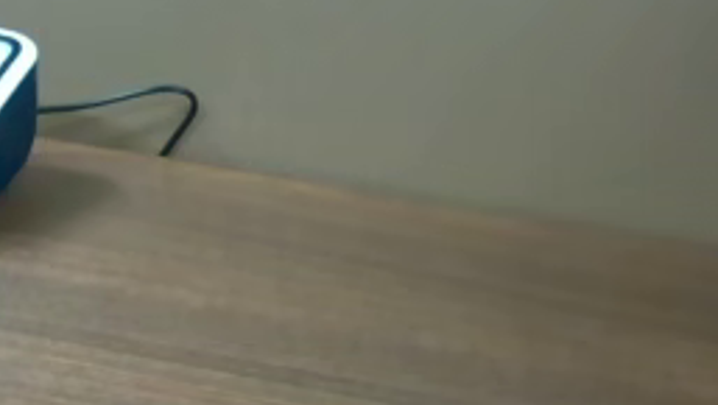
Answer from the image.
### Give me the range from the camera to pixel x=655, y=224. A rough figure will do.
approximately 64 centimeters

### Estimate how far pixel x=470, y=286 lies from pixel x=345, y=143 in the physical scene. A rough figure will do.
approximately 15 centimeters

### 21 centimeters: is pixel x=152, y=364 farther than that from the camera?
yes

### Quick one: depth of pixel x=493, y=188? A rough figure will do.
approximately 64 centimeters

### depth of pixel x=685, y=291
A rough figure will do.
approximately 58 centimeters

### In terms of distance from the camera, does pixel x=470, y=286 exceed pixel x=345, y=143?
no

### What distance is pixel x=593, y=230 from the camera at? A rough figure will do.
approximately 64 centimeters

### Determine the distance from pixel x=593, y=230 to pixel x=685, y=291. A rough figure will do.
approximately 8 centimeters

